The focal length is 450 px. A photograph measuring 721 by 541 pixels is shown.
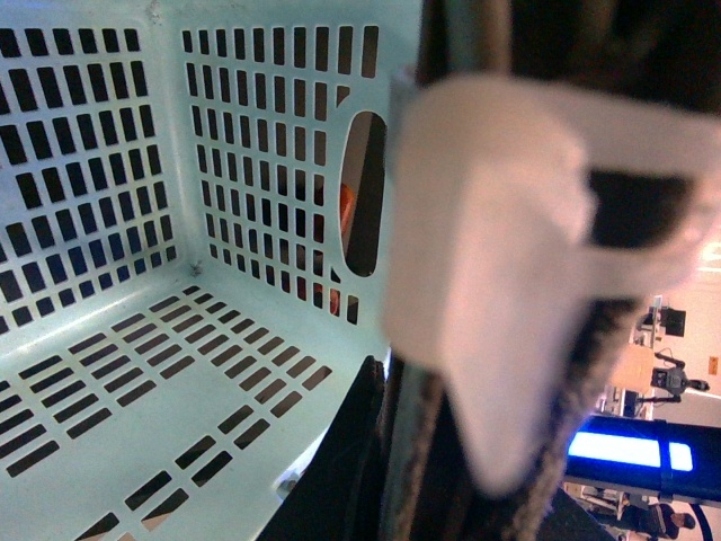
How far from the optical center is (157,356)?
1.025ft

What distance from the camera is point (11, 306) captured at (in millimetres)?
284

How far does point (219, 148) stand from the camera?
317mm

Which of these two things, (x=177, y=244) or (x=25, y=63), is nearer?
(x=25, y=63)

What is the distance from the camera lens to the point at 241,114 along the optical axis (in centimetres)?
29.2

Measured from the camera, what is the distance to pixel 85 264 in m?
0.31

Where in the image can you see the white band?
(496,259)

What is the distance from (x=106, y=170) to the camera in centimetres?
29.8

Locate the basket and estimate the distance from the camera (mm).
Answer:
(136, 339), 320 mm

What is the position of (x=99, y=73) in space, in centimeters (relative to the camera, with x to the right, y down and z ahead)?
(-16.0, -12.4, 27.3)

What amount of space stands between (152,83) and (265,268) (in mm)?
147

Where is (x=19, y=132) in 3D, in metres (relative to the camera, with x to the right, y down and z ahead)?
(-0.196, -0.083, 0.256)

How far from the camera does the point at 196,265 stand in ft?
1.23

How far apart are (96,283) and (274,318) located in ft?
0.43

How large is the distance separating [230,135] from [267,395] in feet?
0.58

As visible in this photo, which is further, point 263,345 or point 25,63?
point 263,345

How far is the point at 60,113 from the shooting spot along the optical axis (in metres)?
0.27

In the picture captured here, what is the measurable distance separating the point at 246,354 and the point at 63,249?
13.9 cm
